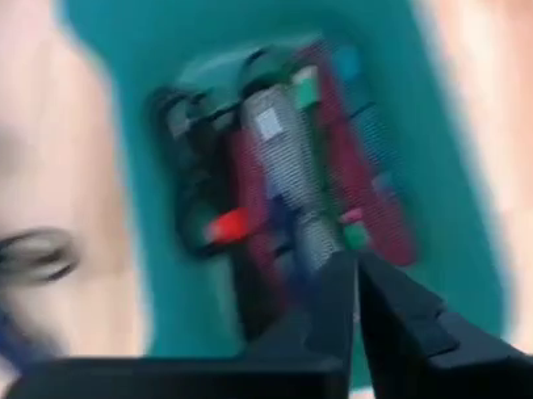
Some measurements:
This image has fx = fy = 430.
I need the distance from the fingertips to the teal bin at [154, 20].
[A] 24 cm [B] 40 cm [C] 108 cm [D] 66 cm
A
